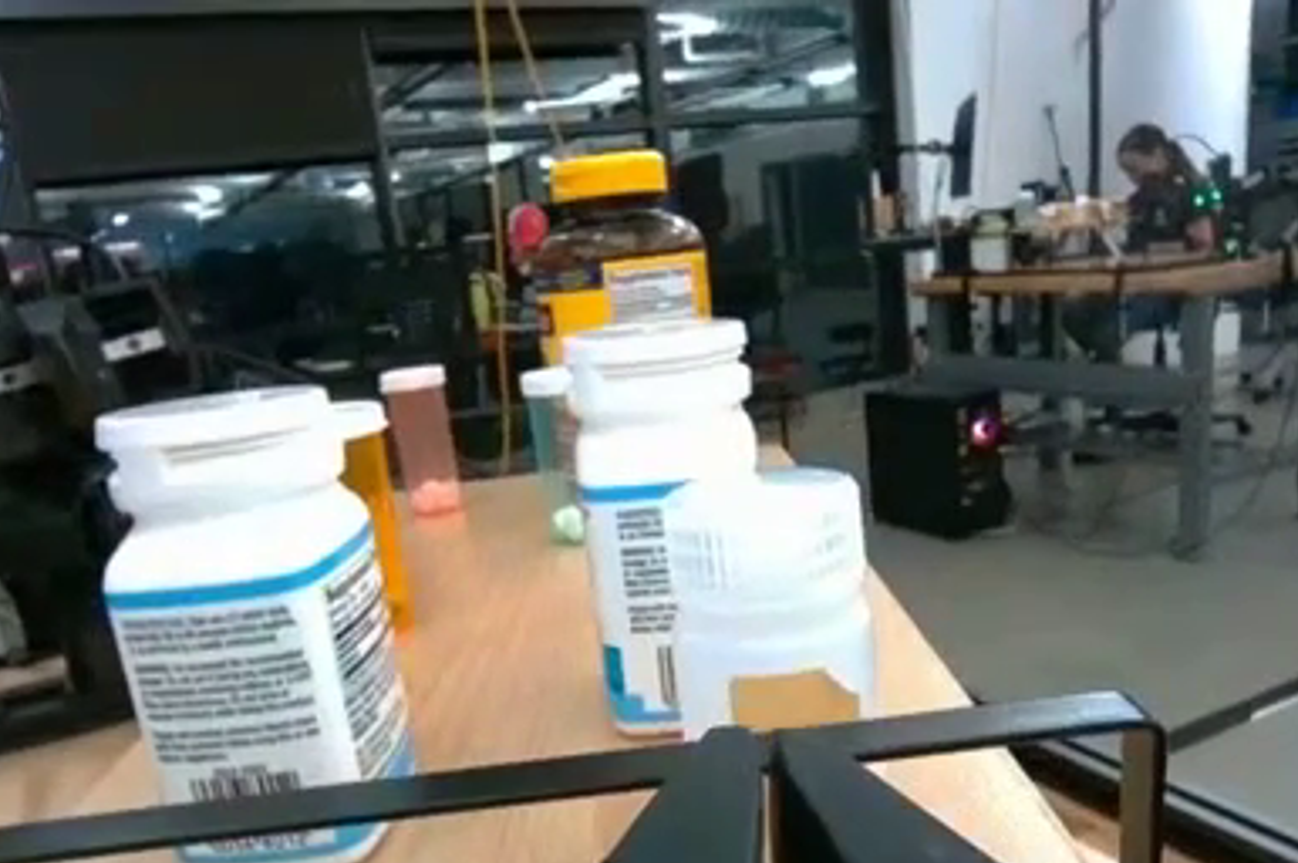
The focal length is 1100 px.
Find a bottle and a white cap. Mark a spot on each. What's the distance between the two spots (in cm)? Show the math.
Bottle: pixel (247, 584), depth: about 20.6 cm
White cap: pixel (763, 527), depth: about 19.0 cm
Difference across the image: about 9.6 cm
Depth difference = 20.6 - 19.0 = 1.6 cm
Distance = sqrt(difference across the image^2 + depth difference^2) = sqrt(9.6^2 + 1.6^2) = 9.7 cm
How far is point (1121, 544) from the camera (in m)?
3.37
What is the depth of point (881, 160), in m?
4.81
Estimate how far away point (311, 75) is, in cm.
393.4
